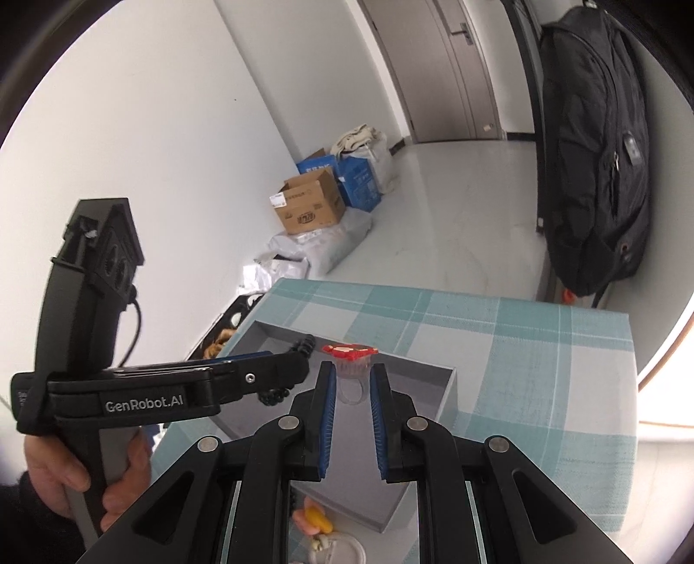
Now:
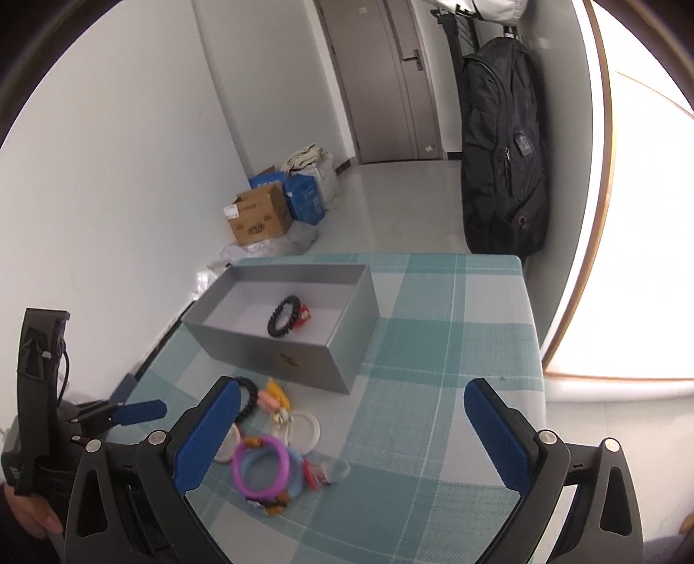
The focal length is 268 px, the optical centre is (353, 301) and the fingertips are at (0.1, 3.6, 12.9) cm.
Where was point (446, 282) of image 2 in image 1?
[547, 357]
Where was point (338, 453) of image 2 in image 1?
out of view
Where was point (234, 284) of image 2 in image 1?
[265, 339]
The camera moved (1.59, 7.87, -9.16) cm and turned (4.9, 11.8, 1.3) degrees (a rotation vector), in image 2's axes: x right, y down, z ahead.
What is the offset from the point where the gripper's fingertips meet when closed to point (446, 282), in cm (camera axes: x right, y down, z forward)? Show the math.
Same point in image 1: (547, 357)
Lens distortion: too large to triangulate
Estimated depth ~ 28.5 cm
Right of the camera ~ 10.4 cm
Down from the camera ~ -2.1 cm
From the fingertips = (right, down, depth) - fingertips = (10.4, -2.1, 28.5) - (0.1, 3.6, 12.9) = (10.3, -5.7, 15.6) cm
If I closed now, would that point be between the fingertips? no
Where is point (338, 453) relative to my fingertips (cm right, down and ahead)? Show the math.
Same point in image 1: out of view, so can't triangulate
Estimated depth ~ 17.2 cm
Right of the camera ~ -1.1 cm
Down from the camera ~ 11.0 cm
From the fingertips = (right, down, depth) - fingertips = (-1.1, 11.0, 17.2) - (0.1, 3.6, 12.9) = (-1.2, 7.4, 4.3) cm
If I closed now, would that point be between the fingertips? no
